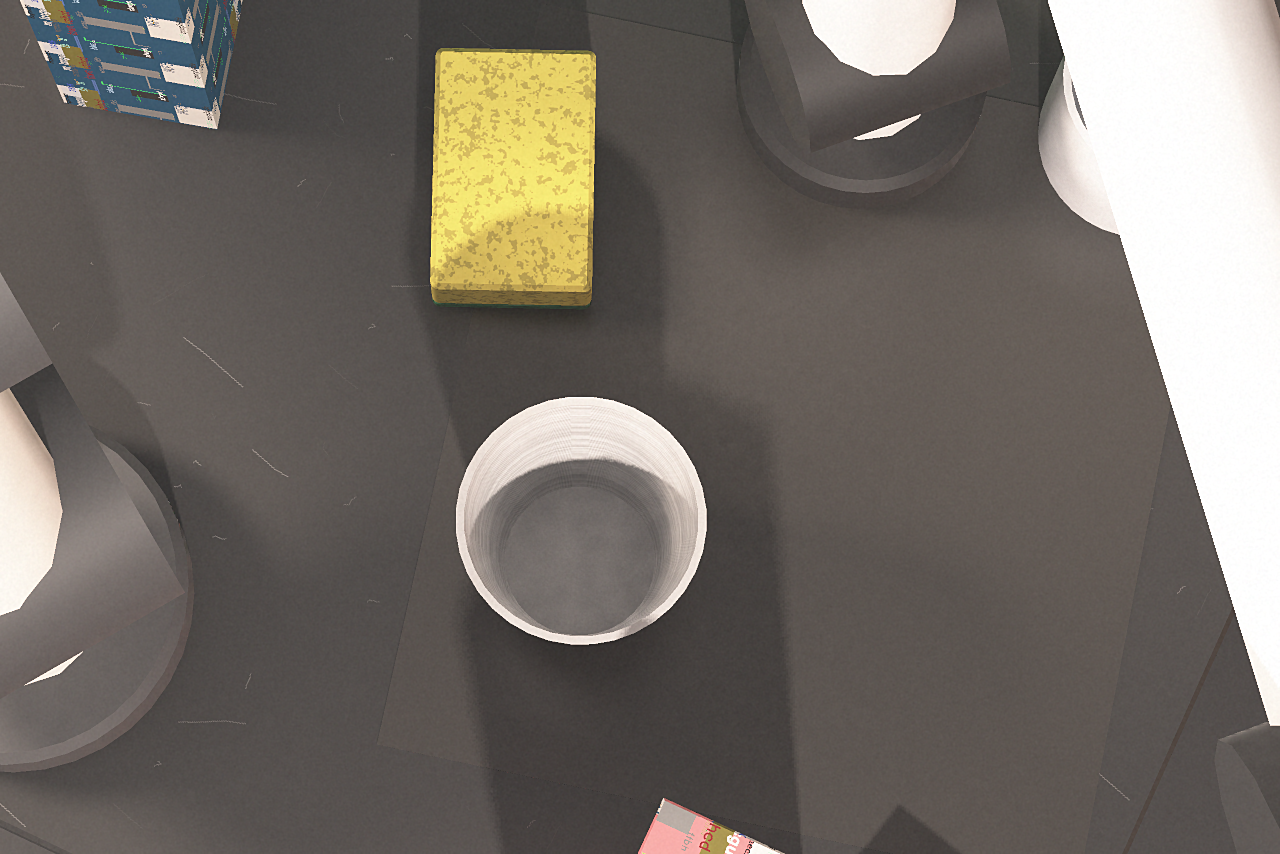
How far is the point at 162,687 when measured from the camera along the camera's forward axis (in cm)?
168.4

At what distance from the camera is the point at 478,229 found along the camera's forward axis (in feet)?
5.553

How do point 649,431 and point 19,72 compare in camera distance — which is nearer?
point 649,431

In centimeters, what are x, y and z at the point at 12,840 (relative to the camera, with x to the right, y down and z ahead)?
(-33.9, 22.3, 240.4)

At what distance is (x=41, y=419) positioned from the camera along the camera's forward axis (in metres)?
1.537

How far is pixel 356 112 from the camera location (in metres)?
1.737

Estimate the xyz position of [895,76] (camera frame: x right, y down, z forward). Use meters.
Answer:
(0.093, -0.127, 1.619)

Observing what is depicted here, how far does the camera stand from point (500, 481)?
5.413 feet

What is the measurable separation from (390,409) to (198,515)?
8.4 centimetres

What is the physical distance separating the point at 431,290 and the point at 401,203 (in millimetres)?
47

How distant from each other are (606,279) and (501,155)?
6.7 centimetres

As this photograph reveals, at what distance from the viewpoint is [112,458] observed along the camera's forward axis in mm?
1675

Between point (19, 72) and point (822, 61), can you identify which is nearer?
point (822, 61)

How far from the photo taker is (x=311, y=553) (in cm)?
170.5

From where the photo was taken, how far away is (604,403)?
5.291ft

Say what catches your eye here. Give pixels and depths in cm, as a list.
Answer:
- sponge (513, 178): 169.6 cm

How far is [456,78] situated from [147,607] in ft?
0.851
